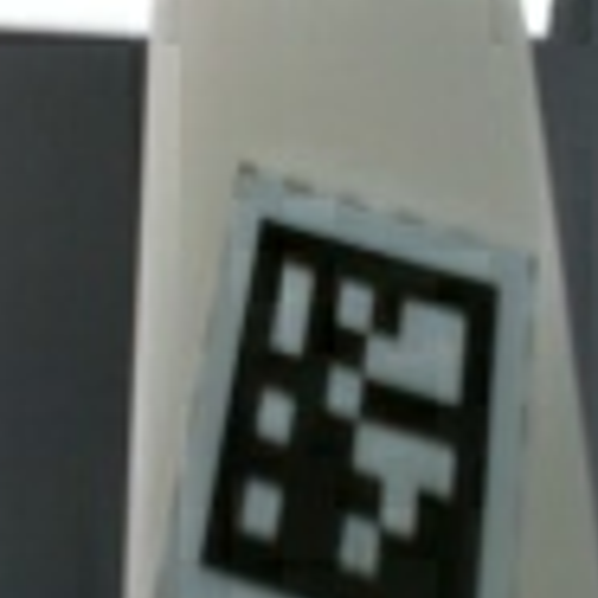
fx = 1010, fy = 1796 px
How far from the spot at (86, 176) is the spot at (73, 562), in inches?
Roughly 3.0 in.
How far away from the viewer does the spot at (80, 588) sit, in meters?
About 0.290 m.
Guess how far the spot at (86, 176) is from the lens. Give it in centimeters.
It's 23.6 cm away.
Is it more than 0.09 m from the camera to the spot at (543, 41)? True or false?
True.
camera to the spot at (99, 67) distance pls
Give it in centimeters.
22.6 cm or so.
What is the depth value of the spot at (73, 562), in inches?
The camera is 11.2 in from the spot at (73, 562).
